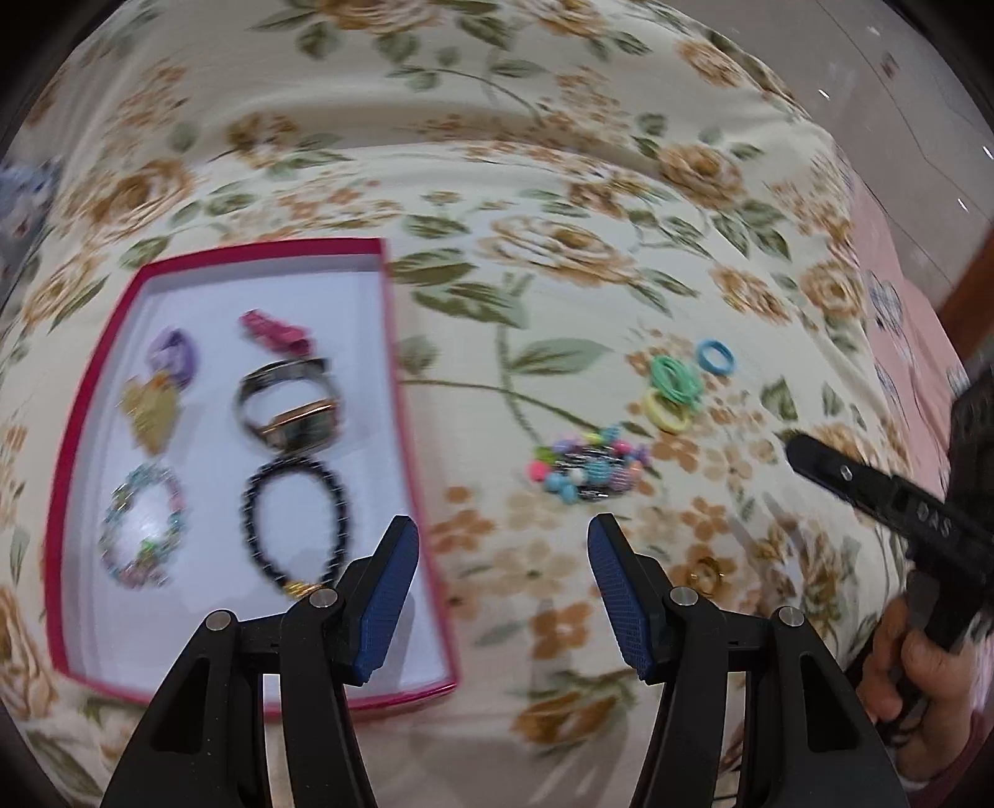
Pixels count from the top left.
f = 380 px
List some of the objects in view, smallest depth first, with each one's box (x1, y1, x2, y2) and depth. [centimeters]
wristwatch: [235, 358, 341, 454]; 17.4 cm
pink hair clip: [239, 310, 312, 358]; 20.0 cm
colorful bead bracelet: [528, 426, 649, 504]; 20.1 cm
gold ring: [642, 388, 691, 434]; 25.2 cm
green hair tie: [650, 356, 703, 410]; 26.6 cm
blue hair tie: [696, 339, 736, 376]; 29.3 cm

